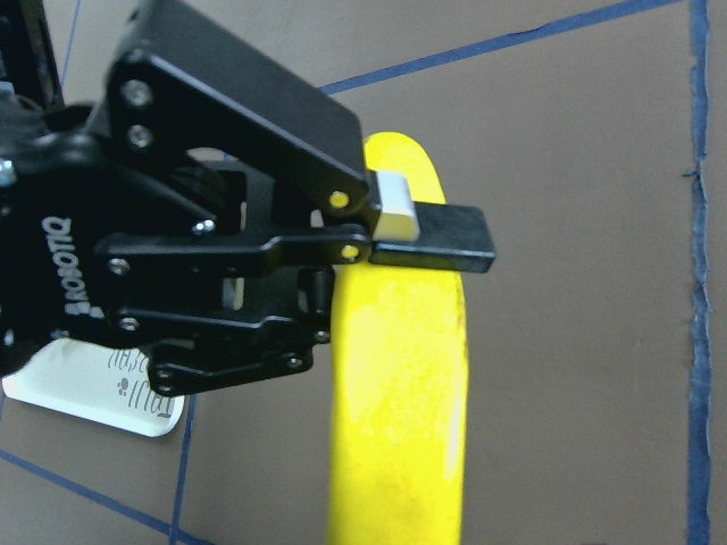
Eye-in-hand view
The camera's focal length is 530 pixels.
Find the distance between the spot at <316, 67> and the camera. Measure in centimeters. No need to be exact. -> approx. 47 centimeters
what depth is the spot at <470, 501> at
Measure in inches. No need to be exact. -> approx. 13 inches
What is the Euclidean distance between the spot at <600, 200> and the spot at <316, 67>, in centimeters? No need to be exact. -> approx. 28 centimeters
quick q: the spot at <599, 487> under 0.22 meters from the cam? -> no
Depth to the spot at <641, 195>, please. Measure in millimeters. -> approx. 299 millimeters
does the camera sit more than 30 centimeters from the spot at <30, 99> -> no
